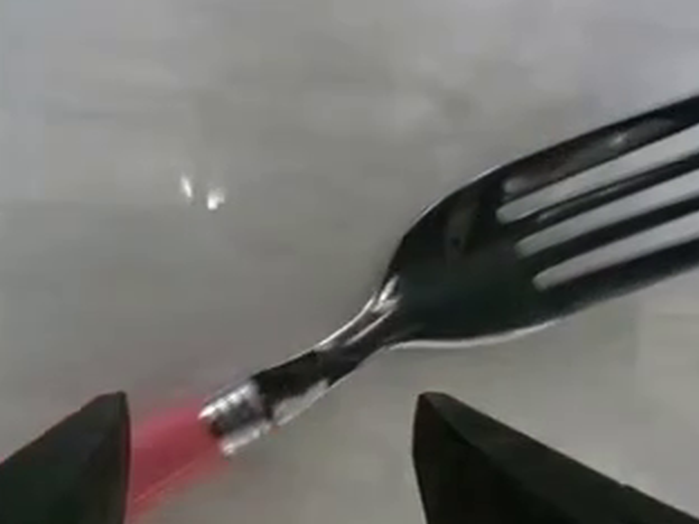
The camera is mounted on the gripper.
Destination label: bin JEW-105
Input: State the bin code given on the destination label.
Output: The destination bin code is JEW-105.
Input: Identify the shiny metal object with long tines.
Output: It is a fork.
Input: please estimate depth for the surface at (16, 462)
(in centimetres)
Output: 7.6
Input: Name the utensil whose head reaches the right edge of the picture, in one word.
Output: Fork
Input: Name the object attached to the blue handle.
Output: The handle is red, not blue; it's a fork.
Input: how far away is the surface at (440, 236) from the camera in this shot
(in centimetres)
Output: 13.3
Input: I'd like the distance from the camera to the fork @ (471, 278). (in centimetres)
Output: 13.3
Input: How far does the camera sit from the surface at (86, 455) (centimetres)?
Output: 7.8
